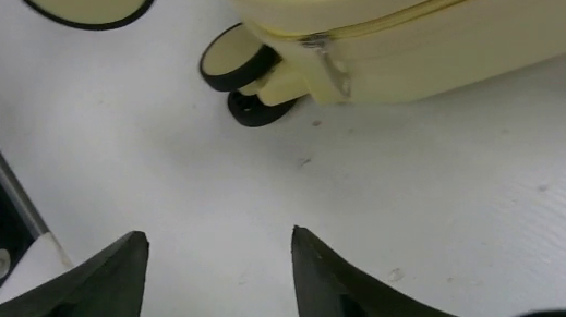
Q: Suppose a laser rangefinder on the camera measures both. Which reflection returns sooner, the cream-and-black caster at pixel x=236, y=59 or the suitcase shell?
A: the suitcase shell
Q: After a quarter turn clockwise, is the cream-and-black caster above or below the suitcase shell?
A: above
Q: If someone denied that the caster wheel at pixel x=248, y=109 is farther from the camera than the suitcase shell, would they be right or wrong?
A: wrong
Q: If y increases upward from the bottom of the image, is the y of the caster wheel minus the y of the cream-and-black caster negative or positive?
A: negative
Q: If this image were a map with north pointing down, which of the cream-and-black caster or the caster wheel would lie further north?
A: the caster wheel
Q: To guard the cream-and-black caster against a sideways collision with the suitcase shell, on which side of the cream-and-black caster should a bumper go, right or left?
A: right
